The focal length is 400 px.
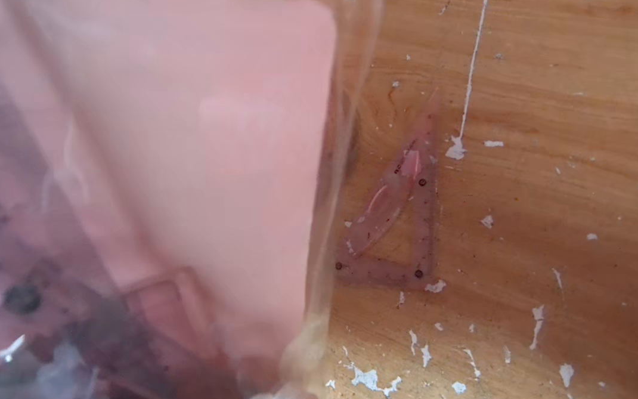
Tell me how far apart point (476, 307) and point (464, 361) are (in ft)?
0.091

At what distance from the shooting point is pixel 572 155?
0.220 meters

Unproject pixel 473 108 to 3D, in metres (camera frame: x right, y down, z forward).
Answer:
(0.093, -0.050, 0.245)

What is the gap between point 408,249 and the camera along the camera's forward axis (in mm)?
230

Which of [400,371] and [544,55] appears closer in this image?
[400,371]

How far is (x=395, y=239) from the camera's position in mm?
235

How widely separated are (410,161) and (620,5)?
0.144 m

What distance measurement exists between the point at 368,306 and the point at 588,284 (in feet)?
0.375

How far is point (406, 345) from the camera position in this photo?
21.7cm

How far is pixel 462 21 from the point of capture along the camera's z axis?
0.864 ft

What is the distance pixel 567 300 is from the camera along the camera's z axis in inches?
7.87

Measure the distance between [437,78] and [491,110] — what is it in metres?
0.039

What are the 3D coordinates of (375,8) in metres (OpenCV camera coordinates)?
(0.039, -0.121, 0.286)

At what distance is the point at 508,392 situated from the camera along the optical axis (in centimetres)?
19.6

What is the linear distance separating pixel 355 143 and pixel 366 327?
10.8 centimetres

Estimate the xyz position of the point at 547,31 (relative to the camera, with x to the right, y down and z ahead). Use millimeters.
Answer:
(137, -92, 245)

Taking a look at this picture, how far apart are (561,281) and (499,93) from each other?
10.7 cm

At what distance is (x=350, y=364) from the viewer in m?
0.222

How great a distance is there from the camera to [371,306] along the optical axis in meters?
0.229
